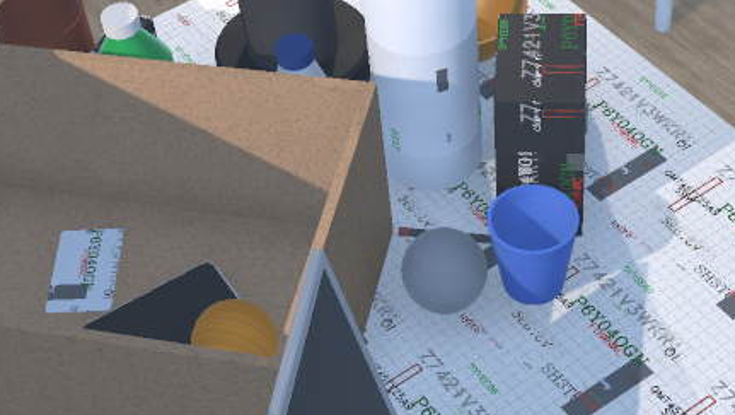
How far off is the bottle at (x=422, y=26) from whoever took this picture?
111 cm
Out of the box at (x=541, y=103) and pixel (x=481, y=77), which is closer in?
the box at (x=541, y=103)
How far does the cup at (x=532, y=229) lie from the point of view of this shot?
117 cm
